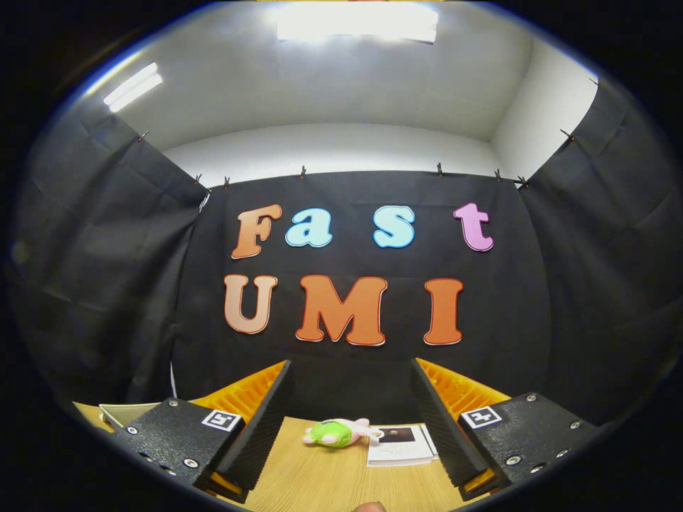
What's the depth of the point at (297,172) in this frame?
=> approx. 69.6 inches
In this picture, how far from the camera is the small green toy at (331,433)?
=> approx. 16.5 inches
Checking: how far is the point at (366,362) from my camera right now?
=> approx. 30.9 inches
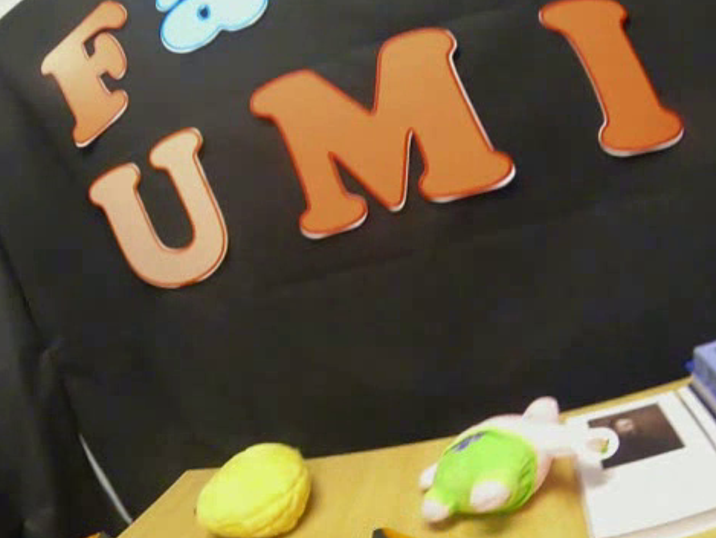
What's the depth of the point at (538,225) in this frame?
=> approx. 29.5 inches
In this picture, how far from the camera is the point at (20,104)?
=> approx. 37.8 inches
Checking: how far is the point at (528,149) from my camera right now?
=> approx. 28.9 inches
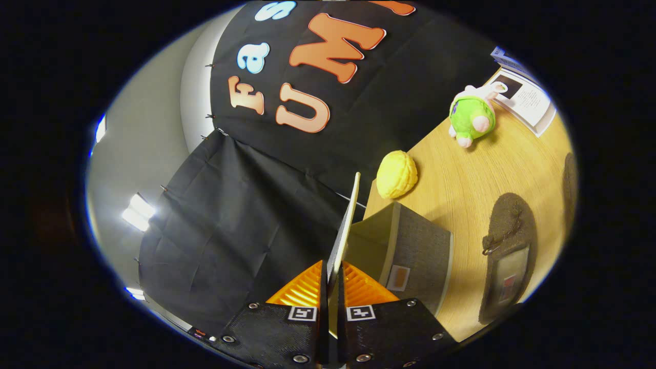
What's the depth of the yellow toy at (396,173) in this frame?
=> approx. 19.2 inches
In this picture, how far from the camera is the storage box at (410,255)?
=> approx. 7.6 inches
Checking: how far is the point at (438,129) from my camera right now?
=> approx. 18.5 inches
